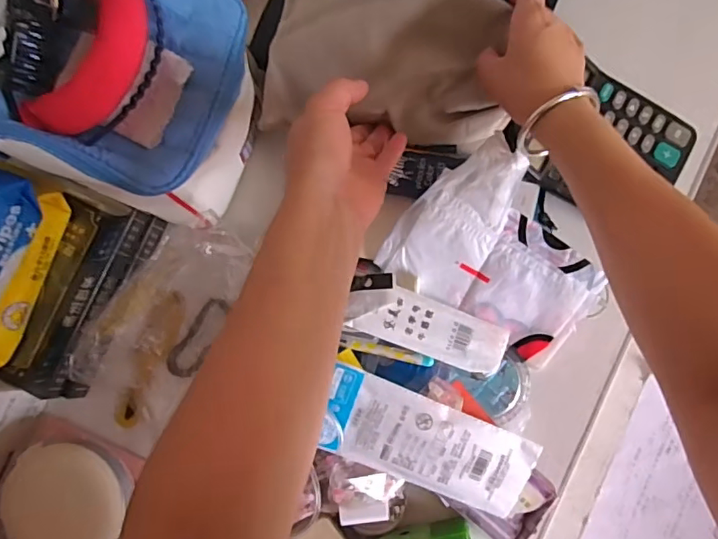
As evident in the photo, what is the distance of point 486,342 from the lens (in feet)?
1.50

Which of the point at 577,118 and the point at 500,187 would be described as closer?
the point at 577,118

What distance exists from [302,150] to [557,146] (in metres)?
0.17

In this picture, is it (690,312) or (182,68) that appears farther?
(182,68)

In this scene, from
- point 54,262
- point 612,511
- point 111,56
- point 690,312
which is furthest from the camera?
point 612,511

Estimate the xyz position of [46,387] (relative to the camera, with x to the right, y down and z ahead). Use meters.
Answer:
(-0.278, 0.108, 0.498)

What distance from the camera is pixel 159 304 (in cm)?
52.8

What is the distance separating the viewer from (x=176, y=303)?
52.9 cm

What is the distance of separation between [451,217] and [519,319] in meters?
0.11

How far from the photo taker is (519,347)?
18.57 inches

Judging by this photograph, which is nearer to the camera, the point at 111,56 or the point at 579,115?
the point at 579,115

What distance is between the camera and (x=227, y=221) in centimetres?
52.2

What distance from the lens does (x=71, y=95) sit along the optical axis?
1.359 ft

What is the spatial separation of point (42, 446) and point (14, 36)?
0.33 meters

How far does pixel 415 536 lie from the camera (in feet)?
1.41

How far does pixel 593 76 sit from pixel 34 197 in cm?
48.5

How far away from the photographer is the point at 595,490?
0.56 meters

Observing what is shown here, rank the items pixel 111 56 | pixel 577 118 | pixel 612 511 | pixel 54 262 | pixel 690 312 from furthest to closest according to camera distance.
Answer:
1. pixel 612 511
2. pixel 54 262
3. pixel 111 56
4. pixel 577 118
5. pixel 690 312

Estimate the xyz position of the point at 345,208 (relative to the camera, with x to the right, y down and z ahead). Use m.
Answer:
(-0.007, -0.038, 0.345)

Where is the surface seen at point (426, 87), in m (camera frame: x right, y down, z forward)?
(0.059, -0.150, 0.450)

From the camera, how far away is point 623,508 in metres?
0.56

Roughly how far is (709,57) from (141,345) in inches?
23.84

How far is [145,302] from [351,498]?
270mm
